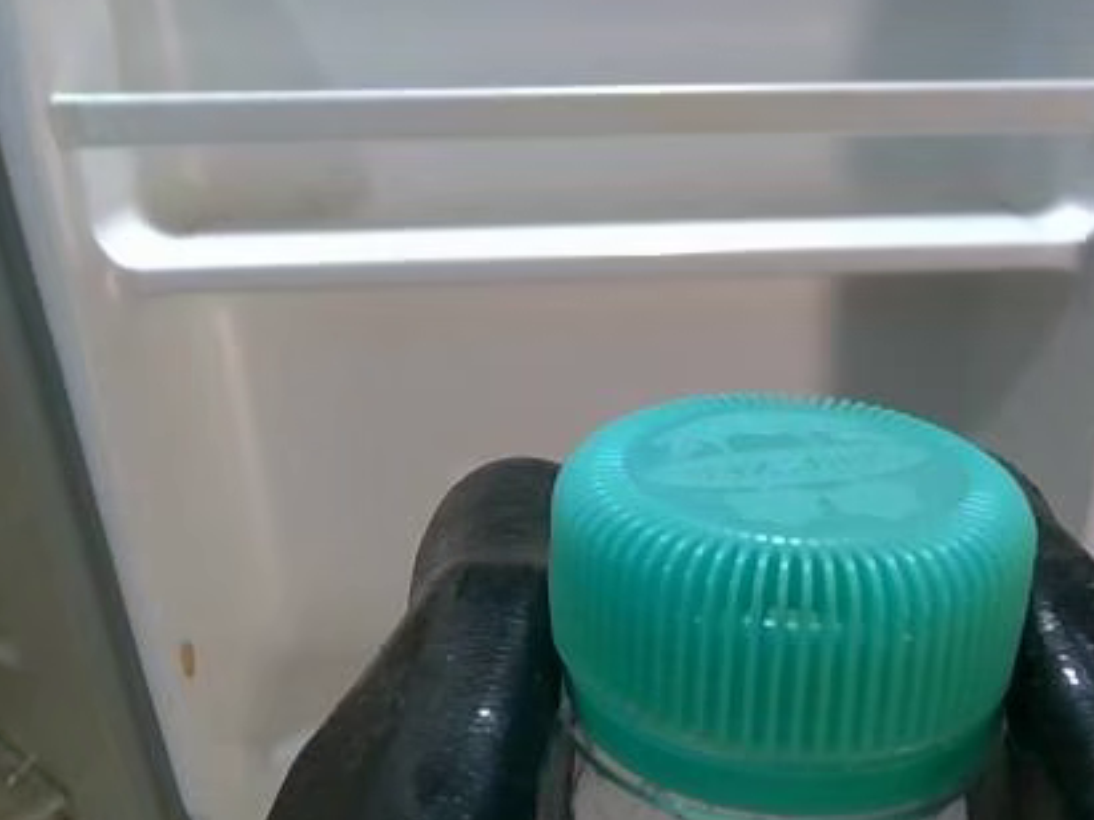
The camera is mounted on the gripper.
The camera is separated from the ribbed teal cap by 0.060 m.
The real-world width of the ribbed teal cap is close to 0.029 m.
